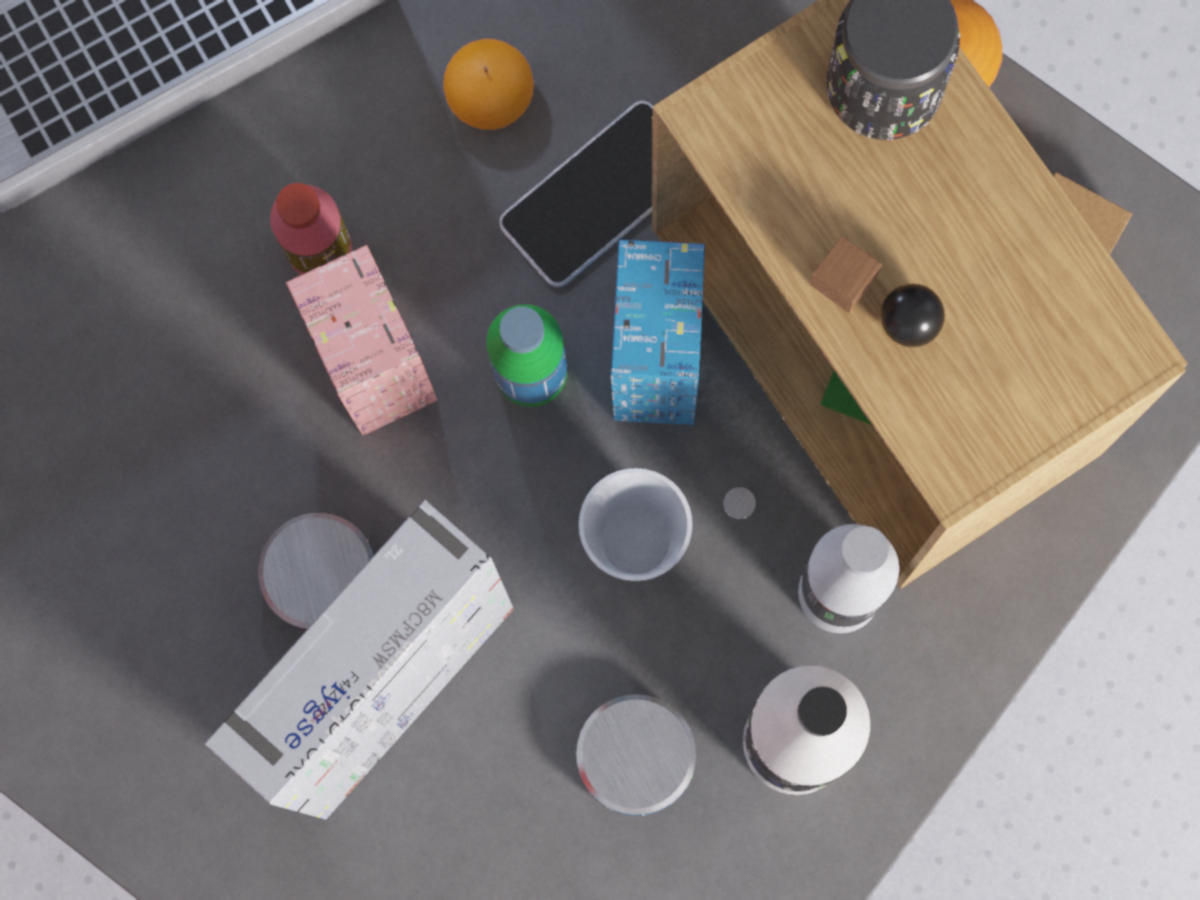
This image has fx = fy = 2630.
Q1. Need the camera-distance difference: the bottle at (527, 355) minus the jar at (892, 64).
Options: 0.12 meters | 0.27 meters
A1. 0.27 meters

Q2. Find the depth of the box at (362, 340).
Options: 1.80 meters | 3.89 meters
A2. 1.80 meters

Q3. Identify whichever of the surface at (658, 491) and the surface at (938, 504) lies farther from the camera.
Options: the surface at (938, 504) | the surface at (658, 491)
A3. the surface at (658, 491)

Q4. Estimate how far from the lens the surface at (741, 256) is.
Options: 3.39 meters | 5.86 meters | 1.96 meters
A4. 1.96 meters

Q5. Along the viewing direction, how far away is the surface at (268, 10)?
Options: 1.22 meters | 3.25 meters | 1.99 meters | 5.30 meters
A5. 1.99 meters

